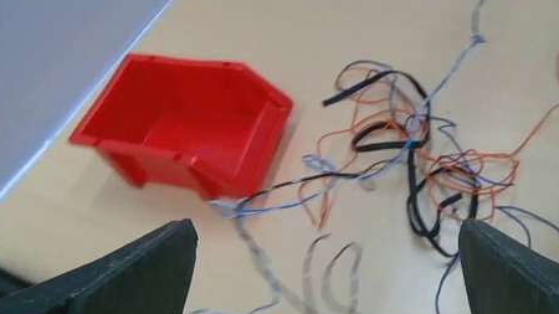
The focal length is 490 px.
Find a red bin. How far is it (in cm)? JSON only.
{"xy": [194, 124], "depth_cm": 54.5}
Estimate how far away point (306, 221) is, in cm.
45.7
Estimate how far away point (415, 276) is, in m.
0.41
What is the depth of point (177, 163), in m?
0.42
